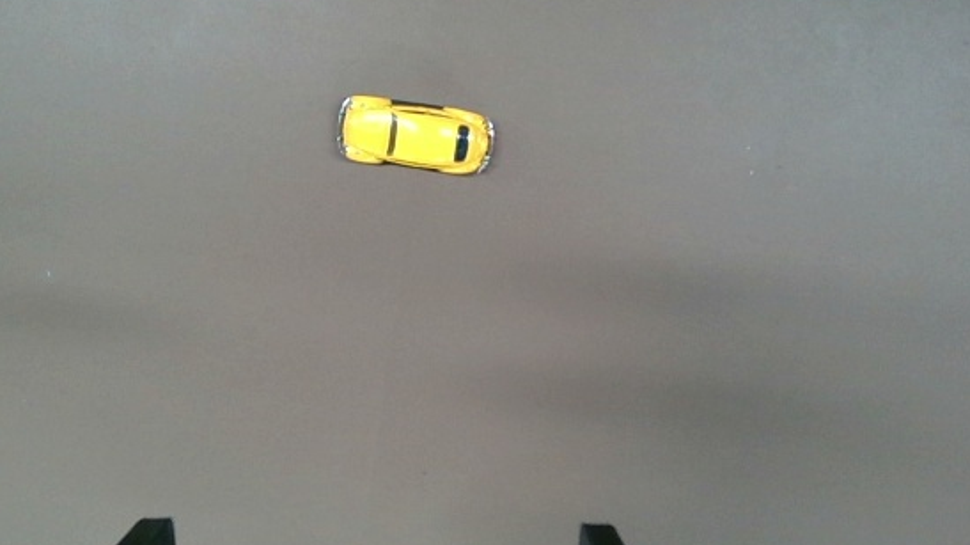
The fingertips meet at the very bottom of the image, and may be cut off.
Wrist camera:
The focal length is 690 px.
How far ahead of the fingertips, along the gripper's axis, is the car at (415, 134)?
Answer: 33.4 centimetres
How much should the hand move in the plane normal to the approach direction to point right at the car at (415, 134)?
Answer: right by 0.5 centimetres, up by 13.0 centimetres
